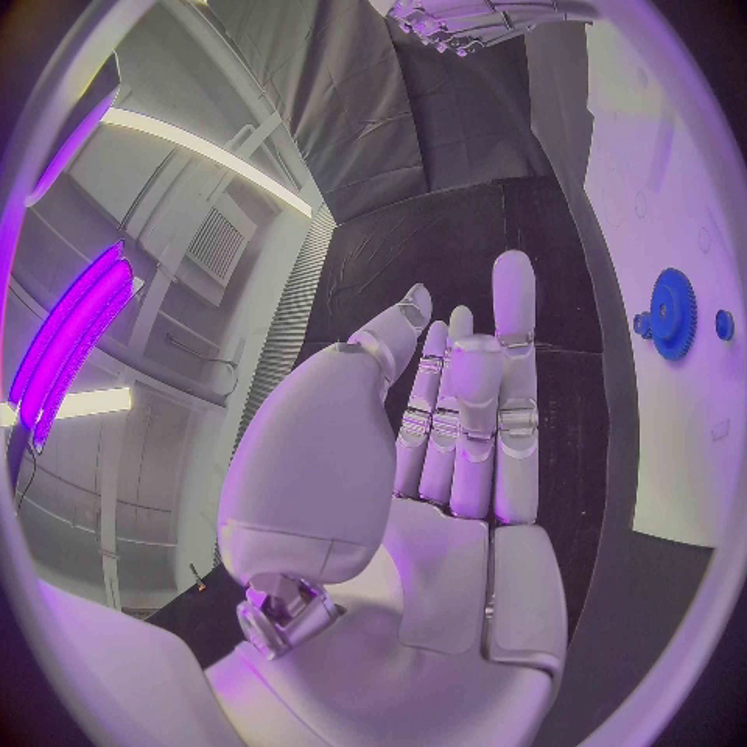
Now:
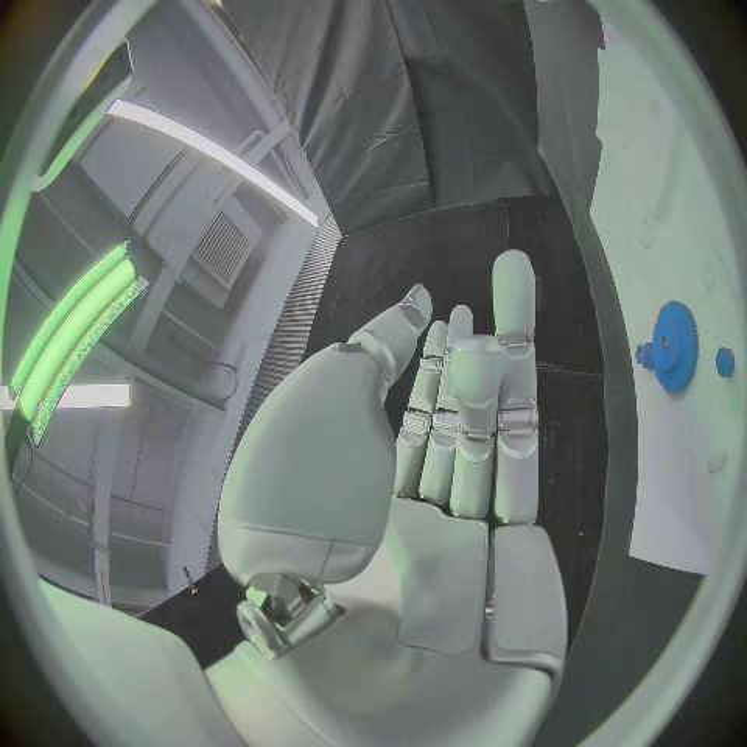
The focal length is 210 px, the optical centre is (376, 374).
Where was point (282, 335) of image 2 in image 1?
[280, 328]
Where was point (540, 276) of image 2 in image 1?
[537, 255]
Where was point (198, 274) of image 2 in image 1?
[193, 273]
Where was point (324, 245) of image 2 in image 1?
[318, 235]
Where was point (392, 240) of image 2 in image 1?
[387, 226]
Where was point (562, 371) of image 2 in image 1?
[561, 350]
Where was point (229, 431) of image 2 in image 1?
[231, 427]
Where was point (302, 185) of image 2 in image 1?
[295, 176]
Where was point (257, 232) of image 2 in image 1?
[251, 227]
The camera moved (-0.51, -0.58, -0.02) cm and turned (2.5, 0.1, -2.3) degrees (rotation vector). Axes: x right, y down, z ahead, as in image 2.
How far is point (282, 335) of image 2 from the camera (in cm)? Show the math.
In image 1: (280, 328)
Lens distortion: small
Corrected for the turn = (280, 328) rotated by (-2.5, -0.1, 2.3) degrees = (282, 334)
Disparity in y = 334 − 335 = -1 px, too small to triangulate
Depth by eye ≈ 123.0 cm
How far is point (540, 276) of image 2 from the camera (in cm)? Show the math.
In image 1: (537, 255)
Lens distortion: too large to triangulate
Depth by eye ≈ 66.6 cm
